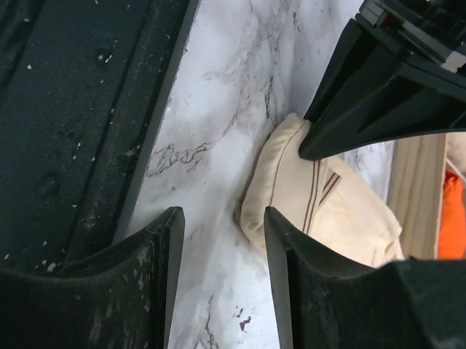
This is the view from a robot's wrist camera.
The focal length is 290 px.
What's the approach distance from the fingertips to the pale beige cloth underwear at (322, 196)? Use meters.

0.035m.

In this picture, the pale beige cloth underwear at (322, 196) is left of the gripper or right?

Right.

